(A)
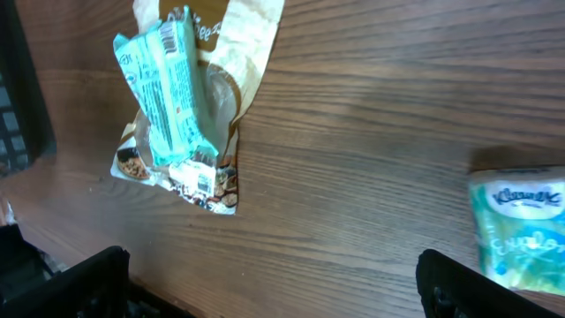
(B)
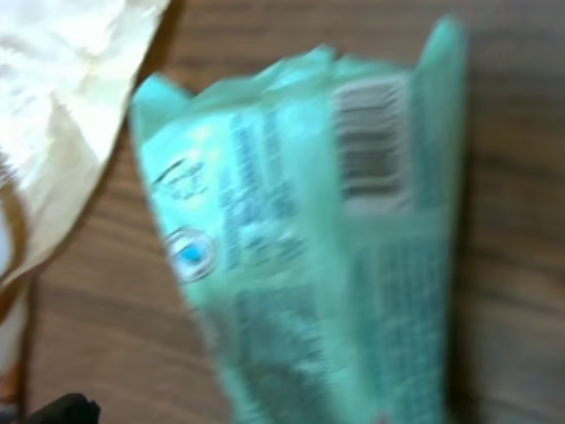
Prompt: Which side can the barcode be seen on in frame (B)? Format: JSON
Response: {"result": "right"}

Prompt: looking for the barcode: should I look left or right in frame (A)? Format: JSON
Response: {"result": "left"}

